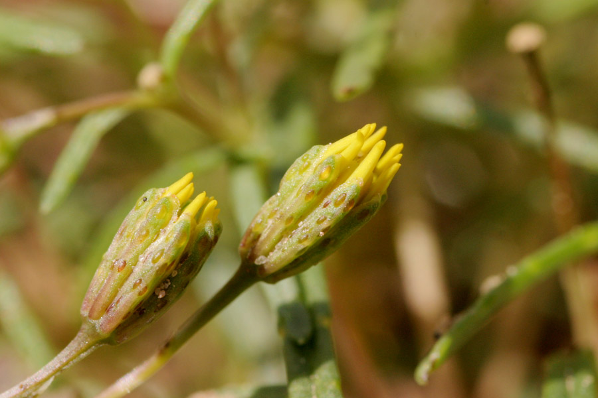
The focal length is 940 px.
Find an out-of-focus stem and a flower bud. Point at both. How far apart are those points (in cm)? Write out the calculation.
Out-of-focus stem: pixel (560, 186), depth: about 6.3 cm
Flower bud: pixel (150, 261), depth: about 4.5 cm
Gap in the image plane: about 2.5 cm
Depth gap = 6.3 - 4.5 = 1.8 cm
Straight-line distance = sqrt(gap in the image plane^2 + depth gap^2) = sqrt(2.5^2 + 1.8^2) = 3.1 cm
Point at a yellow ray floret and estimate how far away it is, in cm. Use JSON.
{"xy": [349, 140], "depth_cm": 4.6}
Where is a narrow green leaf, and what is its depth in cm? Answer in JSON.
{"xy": [77, 154], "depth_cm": 6.0}
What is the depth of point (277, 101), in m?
0.070
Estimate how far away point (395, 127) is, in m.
0.079
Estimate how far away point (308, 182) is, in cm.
4.6
